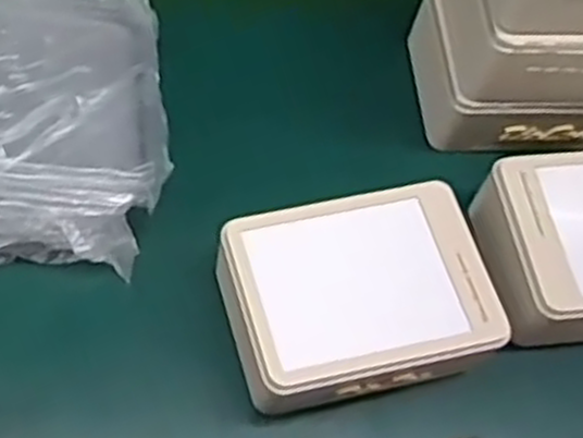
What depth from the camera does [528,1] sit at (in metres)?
0.485

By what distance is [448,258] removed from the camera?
1.640 ft

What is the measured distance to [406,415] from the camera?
501 mm

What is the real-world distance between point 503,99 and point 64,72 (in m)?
0.261

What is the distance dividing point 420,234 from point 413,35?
0.173m

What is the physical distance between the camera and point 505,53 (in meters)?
0.508

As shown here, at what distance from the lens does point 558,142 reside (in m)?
0.587

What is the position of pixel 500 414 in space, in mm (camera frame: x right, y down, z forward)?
(118, 112, 513)

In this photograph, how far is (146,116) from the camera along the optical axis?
0.514 m

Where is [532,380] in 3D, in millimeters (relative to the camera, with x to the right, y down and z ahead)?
(139, 95, 527)

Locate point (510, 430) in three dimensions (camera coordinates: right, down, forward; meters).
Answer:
(0.123, 0.121, 0.511)

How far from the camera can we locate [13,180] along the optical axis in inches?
18.14

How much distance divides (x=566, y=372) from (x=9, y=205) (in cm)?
34.0

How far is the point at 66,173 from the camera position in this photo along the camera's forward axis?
1.531ft

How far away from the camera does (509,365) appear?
0.529m
